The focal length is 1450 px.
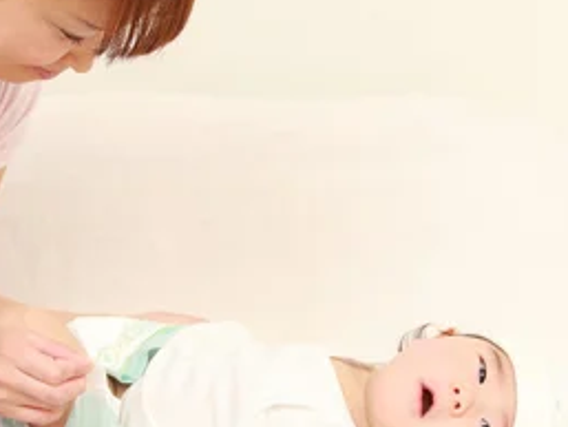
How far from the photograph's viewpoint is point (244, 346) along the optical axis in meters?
1.45

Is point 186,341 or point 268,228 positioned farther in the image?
point 268,228

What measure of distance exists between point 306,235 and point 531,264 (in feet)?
0.92

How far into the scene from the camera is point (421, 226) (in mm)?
1794

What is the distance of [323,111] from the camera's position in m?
1.95

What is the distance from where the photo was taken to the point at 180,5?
1.20 metres

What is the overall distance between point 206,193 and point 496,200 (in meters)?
0.36

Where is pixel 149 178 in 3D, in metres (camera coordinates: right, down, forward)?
(-0.17, -0.04, 1.83)

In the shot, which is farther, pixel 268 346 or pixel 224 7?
pixel 224 7

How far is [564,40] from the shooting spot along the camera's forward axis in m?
2.18

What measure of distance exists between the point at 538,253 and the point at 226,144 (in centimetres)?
42

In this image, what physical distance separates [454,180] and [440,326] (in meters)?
0.33

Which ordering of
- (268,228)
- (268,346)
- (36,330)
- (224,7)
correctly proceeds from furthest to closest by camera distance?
(224,7) > (268,228) > (268,346) > (36,330)

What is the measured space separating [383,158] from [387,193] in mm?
70

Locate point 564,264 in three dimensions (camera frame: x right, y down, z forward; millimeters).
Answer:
(337, 61, 1737)

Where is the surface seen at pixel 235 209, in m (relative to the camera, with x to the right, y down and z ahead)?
(-0.06, -0.01, 1.82)

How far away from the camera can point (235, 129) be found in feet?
6.24

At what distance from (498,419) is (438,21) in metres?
0.96

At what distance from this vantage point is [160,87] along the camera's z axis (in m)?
2.21

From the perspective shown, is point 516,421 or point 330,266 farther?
point 330,266

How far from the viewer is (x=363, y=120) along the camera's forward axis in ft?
6.38

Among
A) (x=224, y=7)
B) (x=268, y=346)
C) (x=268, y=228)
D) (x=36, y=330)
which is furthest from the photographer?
(x=224, y=7)

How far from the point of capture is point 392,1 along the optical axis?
2.18 meters
